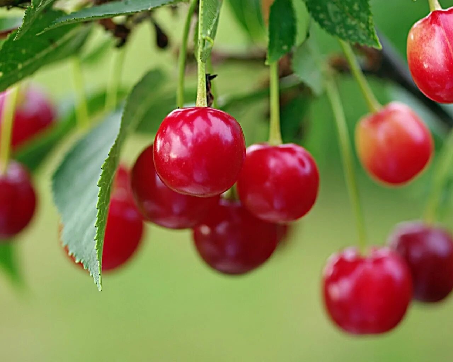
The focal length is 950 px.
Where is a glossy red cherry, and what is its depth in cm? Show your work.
Pixel: (199, 151)
Edges: (153, 154), (245, 150)
Apparent span = √((245 - 153)² + (154 - 150)²) = 92 px
True span ≈ 1.9 cm
Depth = focal length · true span / apparent span = 950 · 1.9 / 92 = 19.6 cm
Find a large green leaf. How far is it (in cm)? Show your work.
Pixel: (95, 177)
Edges: (70, 251), (153, 70)
Apparent span = √((153 - 70)² + (251 - 70)²) = 199 px
True span ≈ 5.0 cm
Depth = focal length · true span / apparent span = 950 · 5.0 / 199 = 23.9 cm
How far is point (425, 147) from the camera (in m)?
0.250
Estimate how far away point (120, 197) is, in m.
0.274
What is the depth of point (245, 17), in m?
0.318
